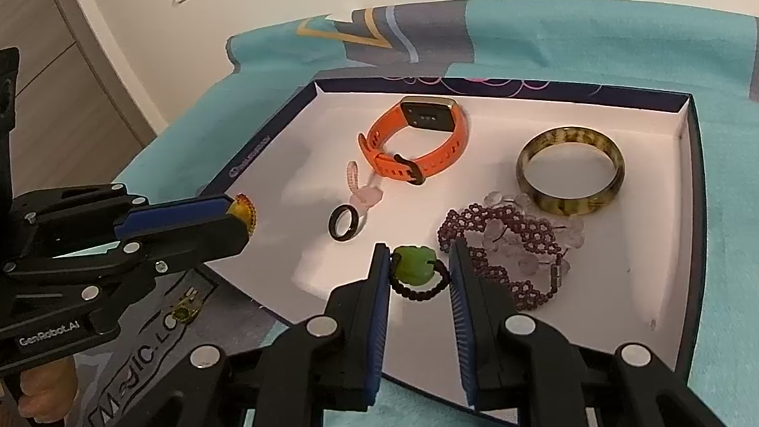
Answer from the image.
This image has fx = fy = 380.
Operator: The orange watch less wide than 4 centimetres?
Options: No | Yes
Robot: No
